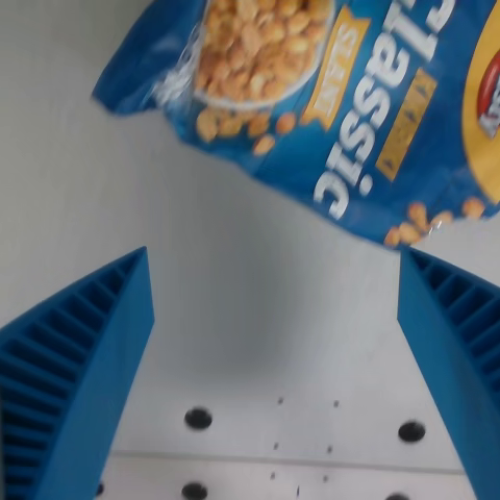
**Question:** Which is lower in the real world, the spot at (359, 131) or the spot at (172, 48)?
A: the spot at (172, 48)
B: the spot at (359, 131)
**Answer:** B

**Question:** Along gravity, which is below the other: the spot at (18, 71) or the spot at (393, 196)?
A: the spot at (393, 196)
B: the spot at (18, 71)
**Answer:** B

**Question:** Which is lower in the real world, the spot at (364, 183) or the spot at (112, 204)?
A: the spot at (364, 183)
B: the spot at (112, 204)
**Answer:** B

